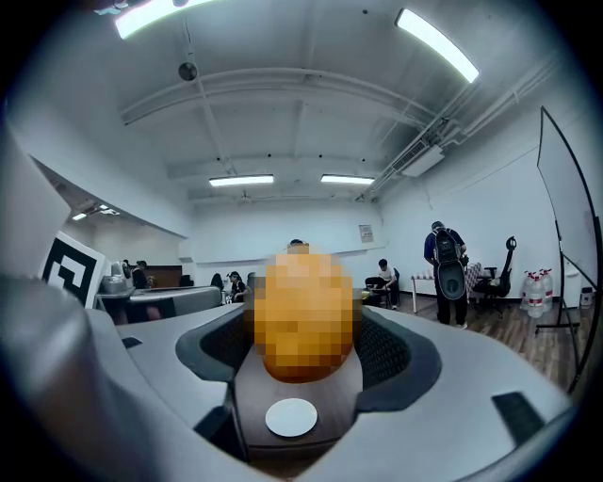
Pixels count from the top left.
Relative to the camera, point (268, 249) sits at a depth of 13.4 feet.
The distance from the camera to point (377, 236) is 14.9 feet.
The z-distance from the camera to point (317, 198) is 14.5 feet.
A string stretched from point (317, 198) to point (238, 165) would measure 8.0 feet.
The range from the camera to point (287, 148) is 9.2 feet.
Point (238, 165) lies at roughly 10.1 feet from the camera.
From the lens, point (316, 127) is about 7.8 feet away.
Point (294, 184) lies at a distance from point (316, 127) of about 6.3 feet.
